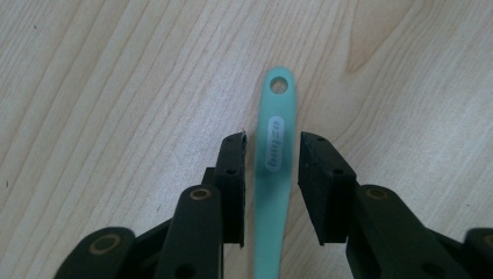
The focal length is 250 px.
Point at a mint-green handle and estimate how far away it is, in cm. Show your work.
Location: (276, 126)
Edges: (255, 172), (291, 174)
Span in the image = √((291 - 255)² + (174 - 172)²) = 36 px
True span ≈ 1.4 cm
Distance = focal length · true span / span in the image = 250 · 1.4 / 36 = 9.7 cm
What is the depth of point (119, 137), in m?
0.123
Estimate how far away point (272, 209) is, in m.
0.096
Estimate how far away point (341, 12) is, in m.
0.115
